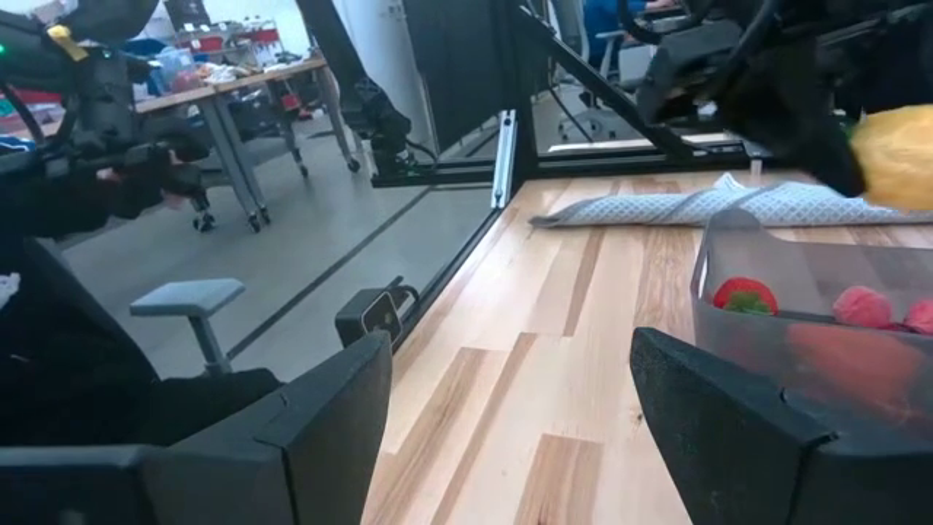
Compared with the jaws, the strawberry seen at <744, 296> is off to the right.
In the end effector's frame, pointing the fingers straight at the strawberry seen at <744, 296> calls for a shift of 17.6 cm to the right and 7.6 cm down.
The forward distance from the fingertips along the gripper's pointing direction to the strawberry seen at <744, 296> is 19.6 cm.
